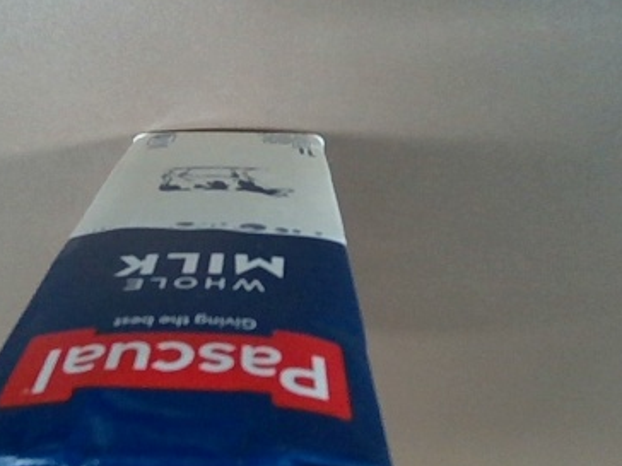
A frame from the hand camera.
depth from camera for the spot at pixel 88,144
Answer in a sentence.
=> From where the picture was taken, the spot at pixel 88,144 is about 25.3 cm away.
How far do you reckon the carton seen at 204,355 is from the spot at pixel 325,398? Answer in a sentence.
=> distance from the carton seen at 204,355 to the spot at pixel 325,398 is roughly 2.1 cm
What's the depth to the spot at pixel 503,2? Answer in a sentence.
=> The spot at pixel 503,2 sits 24.8 cm from the camera.
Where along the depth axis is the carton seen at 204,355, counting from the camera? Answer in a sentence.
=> Measured from the camera, the carton seen at 204,355 is 10.7 cm away.
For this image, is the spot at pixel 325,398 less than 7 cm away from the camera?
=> No
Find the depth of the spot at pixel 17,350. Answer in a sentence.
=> The distance between the lens and the spot at pixel 17,350 is 11.0 cm.
